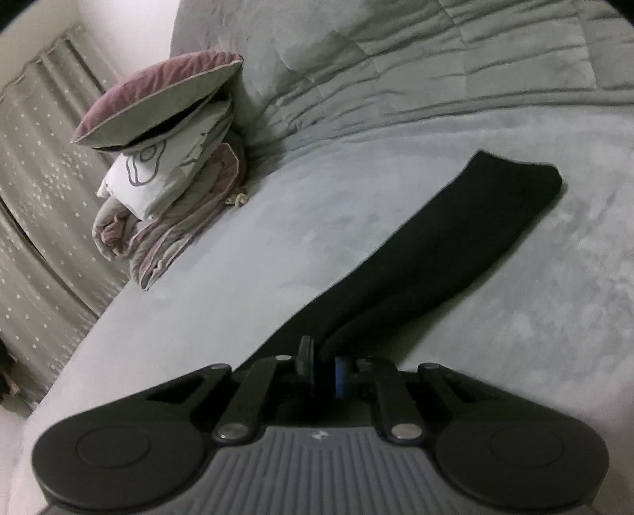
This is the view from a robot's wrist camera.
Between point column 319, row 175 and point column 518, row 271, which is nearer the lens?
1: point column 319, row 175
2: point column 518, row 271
2
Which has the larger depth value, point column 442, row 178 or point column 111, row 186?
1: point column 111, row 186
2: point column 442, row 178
1
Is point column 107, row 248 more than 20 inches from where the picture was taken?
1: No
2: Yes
2
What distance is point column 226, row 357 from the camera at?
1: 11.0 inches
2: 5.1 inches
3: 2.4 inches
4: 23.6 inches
1
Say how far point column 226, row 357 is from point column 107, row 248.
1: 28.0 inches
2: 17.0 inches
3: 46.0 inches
1
